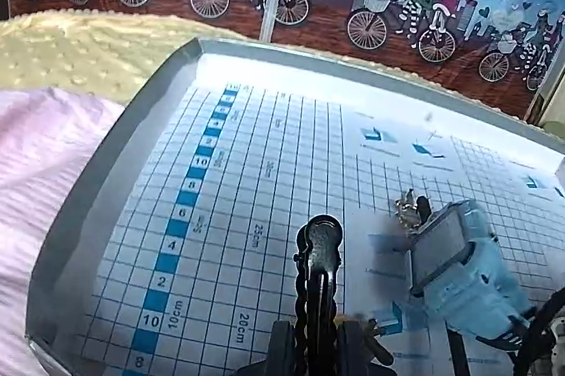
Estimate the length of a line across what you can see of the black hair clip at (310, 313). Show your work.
True span: about 1.2 cm
Edge pixels: (295, 313), (335, 315)
Apparent span = sqrt((335 - 295)^2 + (315 - 313)^2) = 40 px
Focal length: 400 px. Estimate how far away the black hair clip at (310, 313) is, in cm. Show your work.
Depth = focal length * true span / apparent span = 400 * 1.2 / 40 = 12.0 cm
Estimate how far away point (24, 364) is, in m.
0.116
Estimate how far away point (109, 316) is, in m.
0.148
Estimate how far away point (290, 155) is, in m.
0.238
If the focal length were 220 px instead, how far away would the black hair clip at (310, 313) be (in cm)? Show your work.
Depth = focal length * true span / apparent span = 220 * 1.2 / 40 = 6.6 cm
